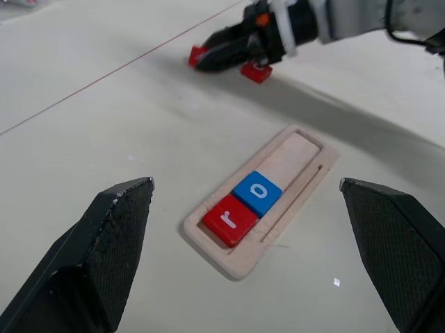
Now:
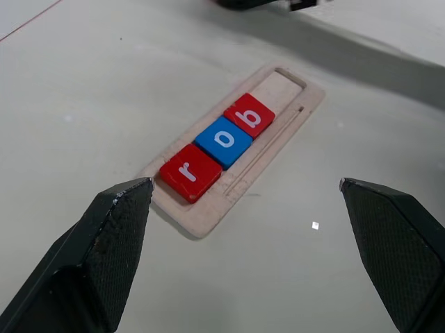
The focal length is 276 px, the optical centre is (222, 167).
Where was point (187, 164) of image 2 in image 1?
[227, 212]
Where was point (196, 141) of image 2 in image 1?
[234, 192]
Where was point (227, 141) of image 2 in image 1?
[261, 192]
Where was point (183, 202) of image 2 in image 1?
[225, 247]
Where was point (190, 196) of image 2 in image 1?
[231, 241]
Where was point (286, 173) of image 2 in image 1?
[311, 224]
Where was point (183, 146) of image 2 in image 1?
[223, 197]
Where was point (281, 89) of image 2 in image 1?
[303, 148]
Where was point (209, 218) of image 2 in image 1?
[247, 262]
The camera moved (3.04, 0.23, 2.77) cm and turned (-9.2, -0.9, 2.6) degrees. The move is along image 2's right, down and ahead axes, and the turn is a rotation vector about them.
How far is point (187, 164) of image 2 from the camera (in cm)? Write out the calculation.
Same point in image 1: (227, 212)
Lens distortion: small
With the camera's turn undone = (227, 212) rotated by (9.2, 0.9, -2.6) degrees = (232, 167)
Disparity in x = 232 - 187 = 45 px
Pixels from centre = 232 - 222 = 10 px
Depth = (focal length * move right - pixels from centre * move ahead) / disparity = (276 * 3.04 - 10 * 2.77) / 45 = (839.04 - 27.7) / 45 = 811.34 / 45 = 18.0 cm
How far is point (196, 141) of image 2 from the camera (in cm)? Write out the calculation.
Same point in image 1: (234, 192)
Lens distortion: small
With the camera's turn undone = (234, 192) rotated by (9.2, 0.9, -2.6) degrees = (238, 147)
Disparity in x = 238 - 196 = 42 px
Pixels from centre = 238 - 222 = 16 px
Depth = (focal length * move right - pixels from centre * move ahead) / disparity = (276 * 3.04 - 16 * 2.77) / 42 = (839.04 - 44.32) / 42 = 794.72 / 42 = 18.9 cm
